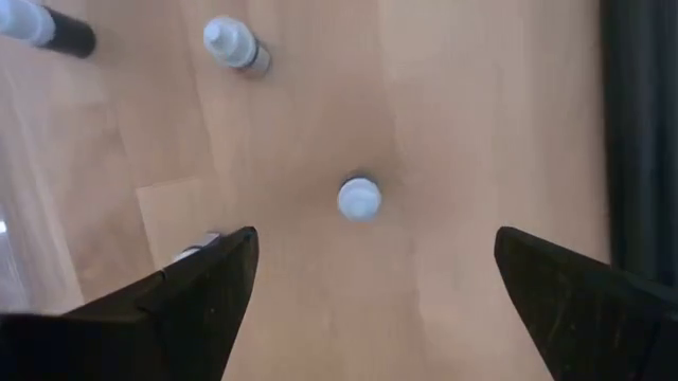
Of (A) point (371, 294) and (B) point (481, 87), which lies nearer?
(B) point (481, 87)

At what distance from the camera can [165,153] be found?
0.587ft

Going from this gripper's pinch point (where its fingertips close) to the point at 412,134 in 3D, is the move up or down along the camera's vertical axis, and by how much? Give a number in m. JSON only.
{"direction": "up", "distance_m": 0.046}

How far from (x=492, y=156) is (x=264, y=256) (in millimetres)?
129

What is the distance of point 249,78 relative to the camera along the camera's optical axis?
17.0cm

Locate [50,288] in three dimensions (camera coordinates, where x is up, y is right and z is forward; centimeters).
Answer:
(-5.6, -16.6, 19.5)

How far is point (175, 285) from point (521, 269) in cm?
8.5

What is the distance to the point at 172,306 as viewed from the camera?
69 mm

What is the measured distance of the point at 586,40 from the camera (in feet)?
0.52

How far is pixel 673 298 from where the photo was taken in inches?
2.37

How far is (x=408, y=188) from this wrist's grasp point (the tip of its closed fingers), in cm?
7.2

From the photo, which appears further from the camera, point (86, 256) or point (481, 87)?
point (86, 256)

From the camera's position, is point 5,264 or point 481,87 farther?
point 5,264

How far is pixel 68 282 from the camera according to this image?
0.19 metres

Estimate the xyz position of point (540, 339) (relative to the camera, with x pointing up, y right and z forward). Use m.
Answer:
(-0.037, 0.050, 0.084)

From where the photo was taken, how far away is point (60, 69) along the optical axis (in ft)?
0.57

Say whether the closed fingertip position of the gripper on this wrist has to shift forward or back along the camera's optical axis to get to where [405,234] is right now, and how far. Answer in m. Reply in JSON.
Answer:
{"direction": "forward", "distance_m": 0.069}

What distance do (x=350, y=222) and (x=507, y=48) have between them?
114 mm

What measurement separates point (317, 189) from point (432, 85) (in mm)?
77

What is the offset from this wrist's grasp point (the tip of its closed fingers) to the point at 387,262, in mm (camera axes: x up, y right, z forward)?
(-19, 15, 72)

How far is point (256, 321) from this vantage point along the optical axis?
0.19 meters

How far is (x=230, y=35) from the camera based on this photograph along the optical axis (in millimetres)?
127

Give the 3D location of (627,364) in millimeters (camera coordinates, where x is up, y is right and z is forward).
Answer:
(-31, 52, 61)

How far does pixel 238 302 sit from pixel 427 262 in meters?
0.11

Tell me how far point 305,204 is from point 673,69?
173mm
